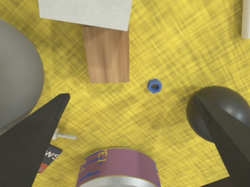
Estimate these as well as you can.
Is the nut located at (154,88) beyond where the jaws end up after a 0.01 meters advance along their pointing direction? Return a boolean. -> True
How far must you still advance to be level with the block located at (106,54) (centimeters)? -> 1.2 centimeters.
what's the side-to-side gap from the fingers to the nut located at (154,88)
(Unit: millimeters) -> Right 19 millimeters.
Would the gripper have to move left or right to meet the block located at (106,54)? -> Left.
